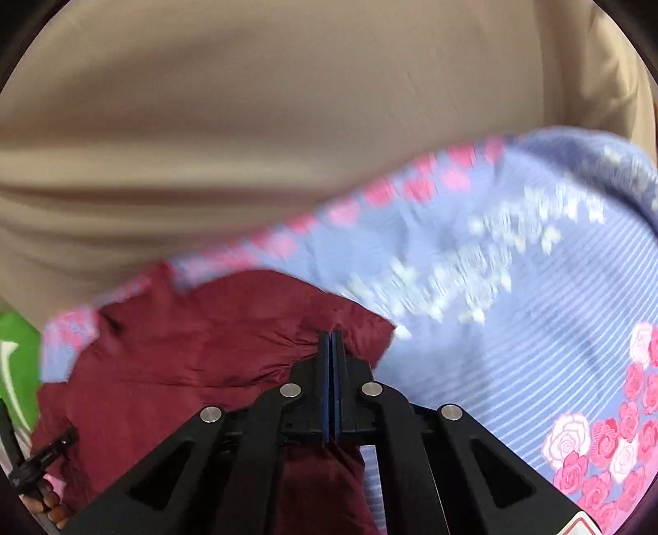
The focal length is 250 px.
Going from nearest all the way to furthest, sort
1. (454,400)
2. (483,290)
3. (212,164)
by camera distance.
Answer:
(454,400) < (483,290) < (212,164)

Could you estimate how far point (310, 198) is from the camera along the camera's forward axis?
0.242 metres

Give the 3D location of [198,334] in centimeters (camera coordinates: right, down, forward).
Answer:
(-10.1, 5.1, 17.3)

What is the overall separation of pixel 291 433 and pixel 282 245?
0.643 feet

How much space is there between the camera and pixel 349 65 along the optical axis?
14.9 cm

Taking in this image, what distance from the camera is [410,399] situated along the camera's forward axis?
13.5 cm

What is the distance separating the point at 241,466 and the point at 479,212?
0.225m

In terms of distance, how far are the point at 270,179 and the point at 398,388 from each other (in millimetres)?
194

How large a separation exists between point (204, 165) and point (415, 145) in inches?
7.58

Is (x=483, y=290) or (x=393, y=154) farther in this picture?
(x=393, y=154)

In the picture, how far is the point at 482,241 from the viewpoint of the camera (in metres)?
0.173

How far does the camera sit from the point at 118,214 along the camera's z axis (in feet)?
0.605

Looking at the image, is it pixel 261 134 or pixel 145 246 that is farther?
pixel 145 246

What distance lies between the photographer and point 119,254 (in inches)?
8.78

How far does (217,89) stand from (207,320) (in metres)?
0.175

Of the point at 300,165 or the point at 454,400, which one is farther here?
the point at 300,165

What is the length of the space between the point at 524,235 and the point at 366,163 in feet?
0.508

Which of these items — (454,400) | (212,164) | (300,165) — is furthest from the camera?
(300,165)

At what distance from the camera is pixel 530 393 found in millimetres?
105

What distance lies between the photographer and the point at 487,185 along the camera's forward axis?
194 millimetres

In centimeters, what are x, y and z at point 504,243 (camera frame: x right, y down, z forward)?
(13.6, -2.0, 16.4)

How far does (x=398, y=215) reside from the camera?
216 mm

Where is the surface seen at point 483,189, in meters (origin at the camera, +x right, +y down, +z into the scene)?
(0.140, -0.072, 0.194)
